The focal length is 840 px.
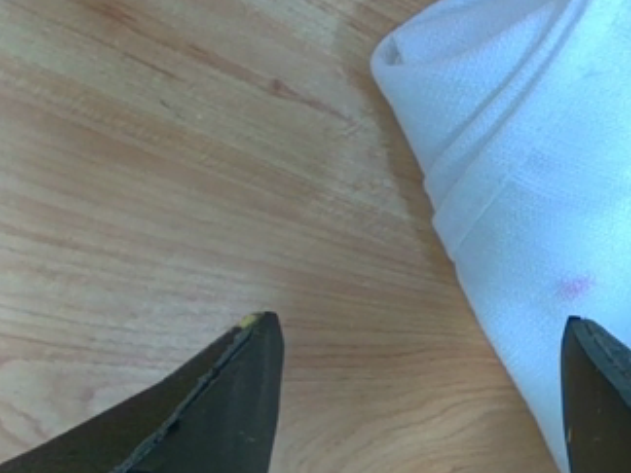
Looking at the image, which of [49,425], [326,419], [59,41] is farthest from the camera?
[326,419]

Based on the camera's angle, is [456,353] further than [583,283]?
Yes

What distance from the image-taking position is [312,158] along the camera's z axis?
0.645 feet

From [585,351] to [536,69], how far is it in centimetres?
6.9

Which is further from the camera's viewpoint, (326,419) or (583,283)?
(326,419)

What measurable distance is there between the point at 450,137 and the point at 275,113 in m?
0.04

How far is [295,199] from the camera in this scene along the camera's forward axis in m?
0.20

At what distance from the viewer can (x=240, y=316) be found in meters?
0.20

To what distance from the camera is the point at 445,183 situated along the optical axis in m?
0.19

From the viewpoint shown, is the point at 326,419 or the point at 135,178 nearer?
the point at 135,178

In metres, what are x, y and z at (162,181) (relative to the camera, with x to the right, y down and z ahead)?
(-0.032, -0.012, 0.188)

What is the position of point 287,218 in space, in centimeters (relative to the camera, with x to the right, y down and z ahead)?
(-0.6, -0.4, 19.9)

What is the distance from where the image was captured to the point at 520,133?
0.571 feet

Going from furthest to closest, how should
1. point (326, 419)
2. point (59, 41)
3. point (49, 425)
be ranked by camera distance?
point (326, 419) > point (49, 425) > point (59, 41)

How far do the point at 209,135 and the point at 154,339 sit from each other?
49 millimetres

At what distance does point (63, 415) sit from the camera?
0.20 metres

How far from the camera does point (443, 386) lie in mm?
229

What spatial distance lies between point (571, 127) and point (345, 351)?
3.21 inches

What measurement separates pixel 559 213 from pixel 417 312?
5.2 cm

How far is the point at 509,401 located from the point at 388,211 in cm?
7.3

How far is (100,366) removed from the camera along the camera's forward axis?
0.20m

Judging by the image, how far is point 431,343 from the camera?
22.3 centimetres

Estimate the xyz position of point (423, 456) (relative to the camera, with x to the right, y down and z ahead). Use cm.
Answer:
(3.1, 6.2, 23.5)
